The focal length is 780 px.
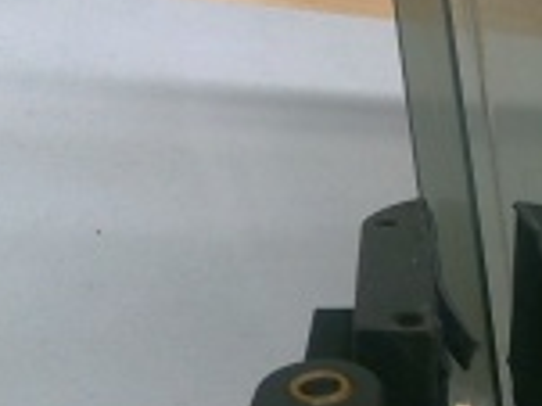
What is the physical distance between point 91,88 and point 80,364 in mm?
64

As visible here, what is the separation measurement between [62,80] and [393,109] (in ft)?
0.25

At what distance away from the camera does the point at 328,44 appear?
0.671 feet

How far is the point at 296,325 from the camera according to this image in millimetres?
142

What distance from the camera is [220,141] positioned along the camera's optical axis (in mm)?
169

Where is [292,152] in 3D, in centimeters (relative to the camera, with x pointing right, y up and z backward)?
(0.5, 1.1, -17.3)

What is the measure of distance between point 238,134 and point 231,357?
0.06m

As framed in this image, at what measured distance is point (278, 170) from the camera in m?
0.17

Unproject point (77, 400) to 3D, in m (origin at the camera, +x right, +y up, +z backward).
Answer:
(-0.029, -0.030, -0.122)

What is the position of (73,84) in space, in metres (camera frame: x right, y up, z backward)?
(-0.039, 0.024, -0.168)

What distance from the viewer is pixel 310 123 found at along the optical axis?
18.2 centimetres

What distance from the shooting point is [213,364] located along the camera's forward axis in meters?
0.13

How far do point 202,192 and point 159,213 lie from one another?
0.01 metres

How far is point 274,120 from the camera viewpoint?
0.586 feet

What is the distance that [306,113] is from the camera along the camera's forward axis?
7.23 inches

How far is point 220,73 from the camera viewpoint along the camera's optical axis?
18.4cm

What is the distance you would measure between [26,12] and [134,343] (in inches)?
3.28
